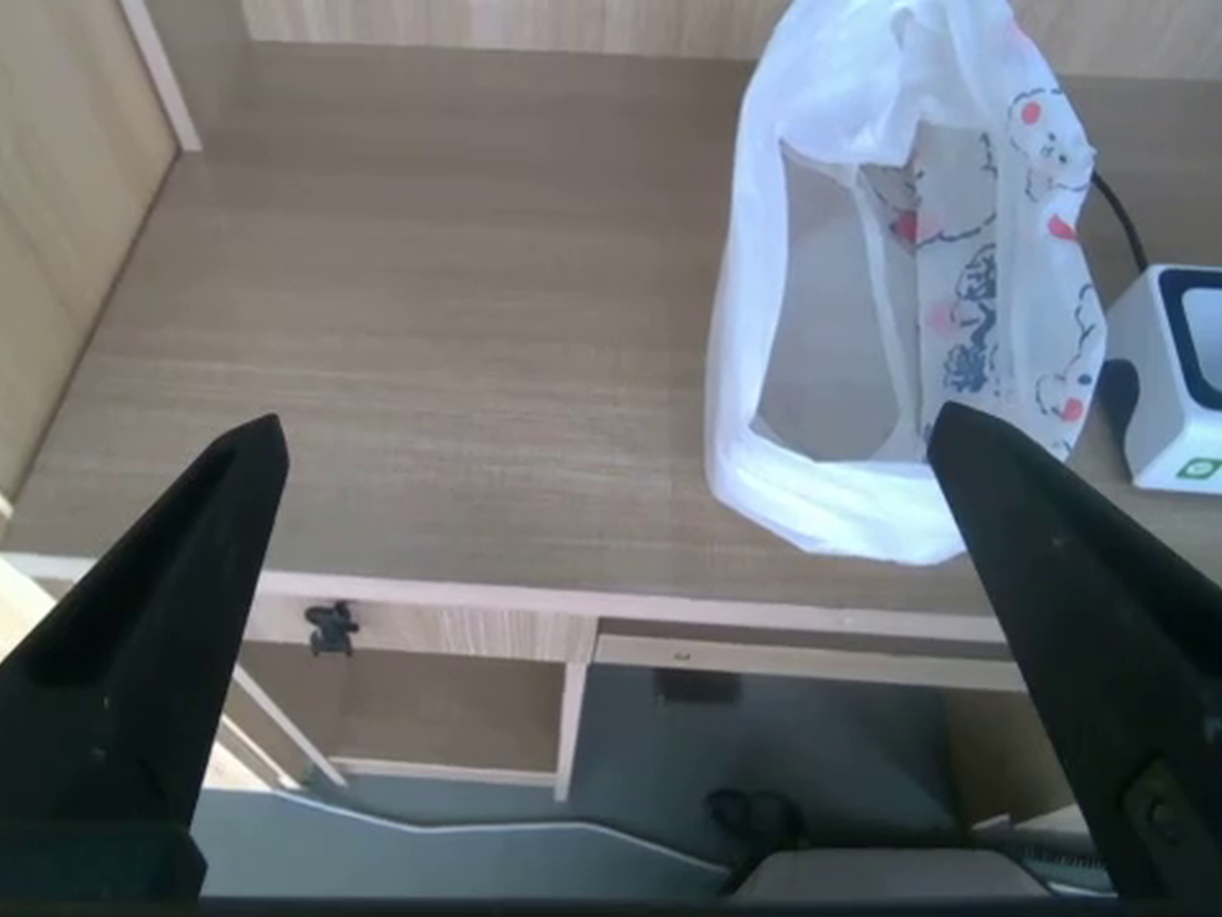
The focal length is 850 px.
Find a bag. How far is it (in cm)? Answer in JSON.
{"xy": [910, 304], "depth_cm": 50.0}
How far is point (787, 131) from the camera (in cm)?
51.1
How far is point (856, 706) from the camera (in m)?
1.074
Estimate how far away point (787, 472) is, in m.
0.362
